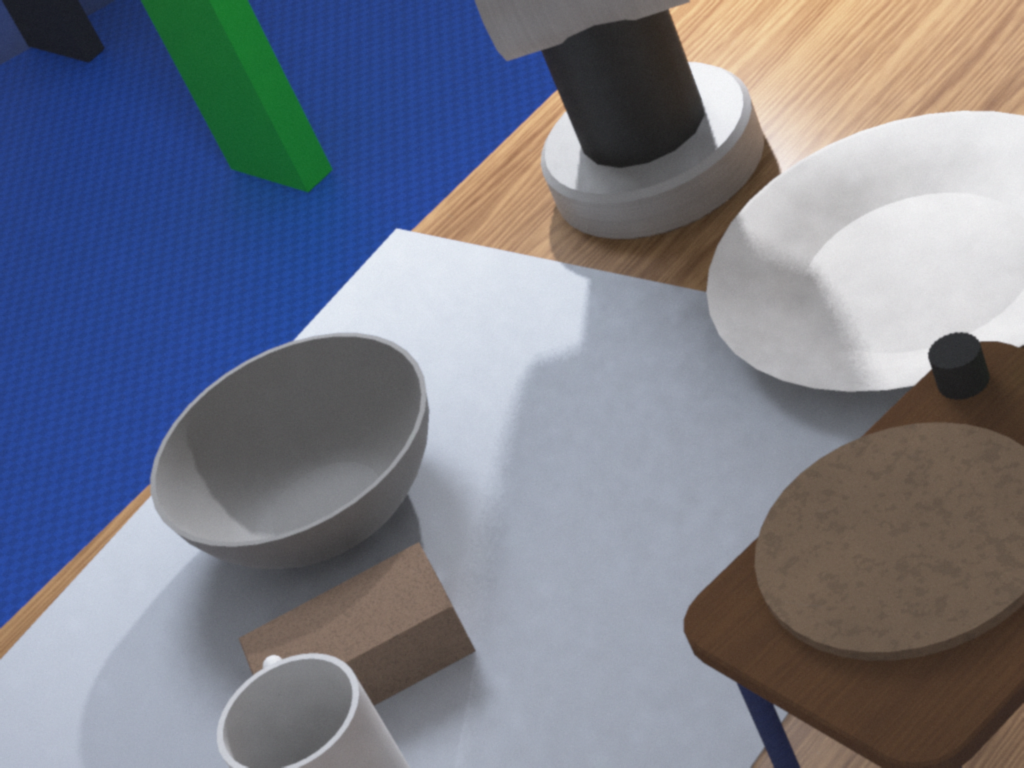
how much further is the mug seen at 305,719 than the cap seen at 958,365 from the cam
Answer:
It's 33 cm farther away.
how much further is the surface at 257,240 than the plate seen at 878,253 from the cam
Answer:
It's 178 cm farther away.
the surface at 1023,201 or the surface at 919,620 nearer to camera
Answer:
Should be the surface at 919,620.
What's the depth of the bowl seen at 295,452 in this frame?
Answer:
Roughly 133 cm.
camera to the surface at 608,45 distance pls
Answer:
The surface at 608,45 sits about 132 cm away.
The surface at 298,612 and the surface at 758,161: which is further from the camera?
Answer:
It's the surface at 758,161.
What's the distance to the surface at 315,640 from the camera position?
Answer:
The camera is 117 cm from the surface at 315,640.
